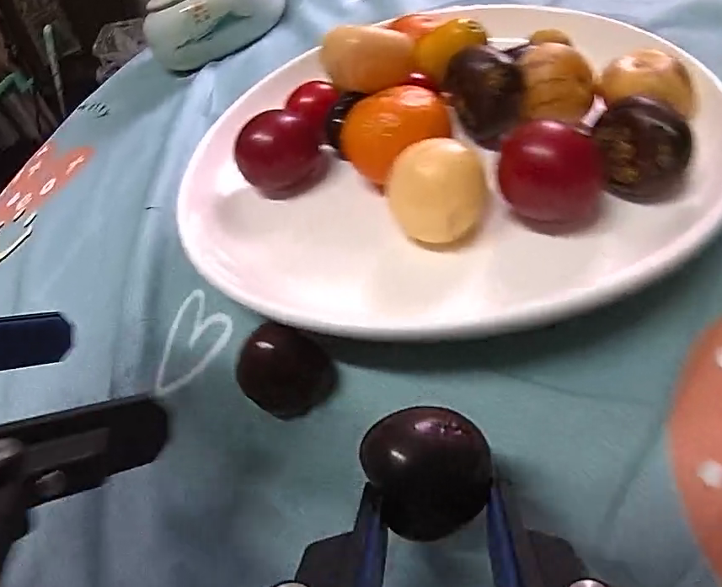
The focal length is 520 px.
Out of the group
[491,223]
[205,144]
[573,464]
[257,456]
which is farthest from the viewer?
[205,144]

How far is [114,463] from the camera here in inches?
4.27

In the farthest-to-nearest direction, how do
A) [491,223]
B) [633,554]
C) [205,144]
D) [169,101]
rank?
[169,101]
[205,144]
[491,223]
[633,554]

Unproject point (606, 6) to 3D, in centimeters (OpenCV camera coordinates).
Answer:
(16.7, -21.9, 30.8)

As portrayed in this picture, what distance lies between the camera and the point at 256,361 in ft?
0.539

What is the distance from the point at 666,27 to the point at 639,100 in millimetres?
183

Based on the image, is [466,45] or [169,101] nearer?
[466,45]

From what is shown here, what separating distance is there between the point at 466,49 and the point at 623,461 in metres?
0.184

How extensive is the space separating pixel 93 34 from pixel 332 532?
166.1 centimetres

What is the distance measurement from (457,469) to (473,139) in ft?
0.545

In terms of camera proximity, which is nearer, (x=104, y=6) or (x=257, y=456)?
(x=257, y=456)

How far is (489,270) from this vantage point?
7.07 inches

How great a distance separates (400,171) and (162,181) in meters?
0.171

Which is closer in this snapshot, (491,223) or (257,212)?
(491,223)

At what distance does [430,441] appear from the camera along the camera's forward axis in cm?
10.7

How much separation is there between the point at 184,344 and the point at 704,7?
0.407 m

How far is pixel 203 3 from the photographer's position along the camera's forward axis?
38.5 centimetres

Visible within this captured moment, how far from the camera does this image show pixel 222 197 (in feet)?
0.797

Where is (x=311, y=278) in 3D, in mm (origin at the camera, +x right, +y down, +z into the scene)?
(-19, -6, 202)

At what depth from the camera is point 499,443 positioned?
0.473ft

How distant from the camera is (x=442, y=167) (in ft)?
0.577

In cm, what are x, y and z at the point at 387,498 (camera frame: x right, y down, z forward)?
(0.5, 4.5, 10.7)

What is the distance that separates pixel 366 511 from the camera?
100 millimetres
